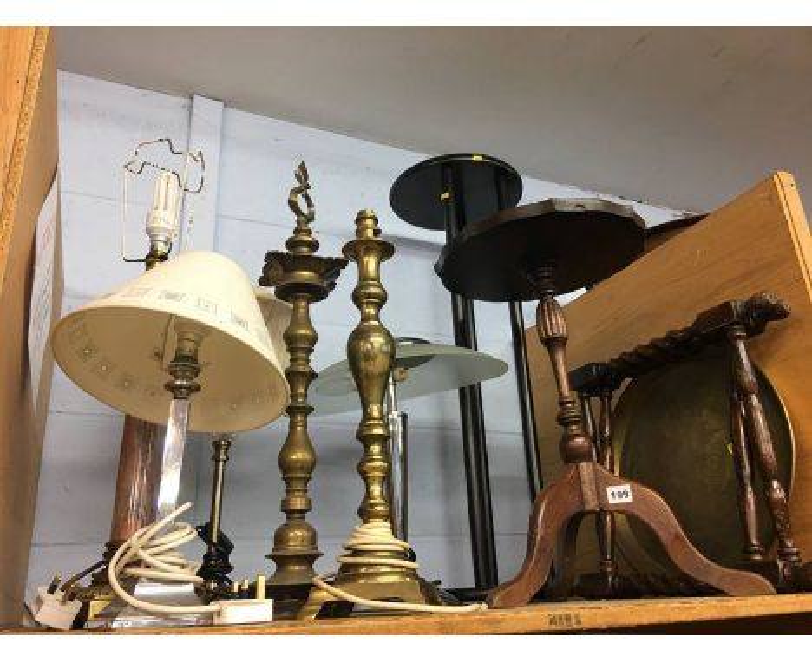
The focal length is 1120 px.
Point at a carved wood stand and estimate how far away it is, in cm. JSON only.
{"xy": [595, 493], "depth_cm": 123.6}
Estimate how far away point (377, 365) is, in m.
1.254
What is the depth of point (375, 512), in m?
1.198
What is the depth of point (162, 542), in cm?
112.6
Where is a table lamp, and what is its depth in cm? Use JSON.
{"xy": [179, 349], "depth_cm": 119.6}
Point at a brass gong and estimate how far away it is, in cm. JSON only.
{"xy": [693, 457], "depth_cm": 142.9}
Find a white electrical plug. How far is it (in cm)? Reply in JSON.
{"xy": [247, 608], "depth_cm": 104.2}
